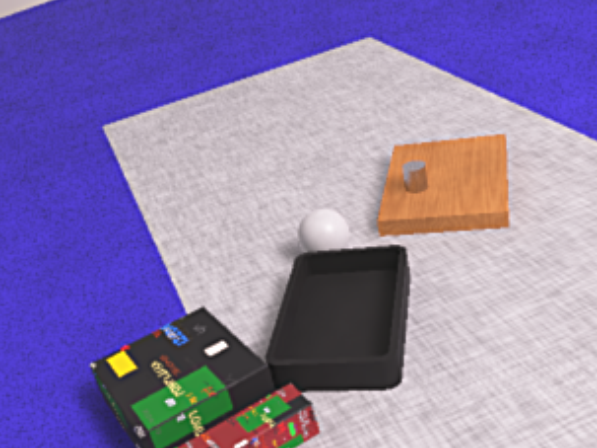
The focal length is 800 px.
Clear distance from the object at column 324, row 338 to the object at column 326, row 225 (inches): 0.2
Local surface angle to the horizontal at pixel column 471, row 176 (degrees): 0
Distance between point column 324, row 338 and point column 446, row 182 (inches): 6.5
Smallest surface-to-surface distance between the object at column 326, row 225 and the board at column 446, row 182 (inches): 0.8
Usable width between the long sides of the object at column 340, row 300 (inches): 2.3
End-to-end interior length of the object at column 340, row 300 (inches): 3.9
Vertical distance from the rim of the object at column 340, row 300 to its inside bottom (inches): 0.6
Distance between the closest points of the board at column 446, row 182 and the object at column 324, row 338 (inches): 1.6
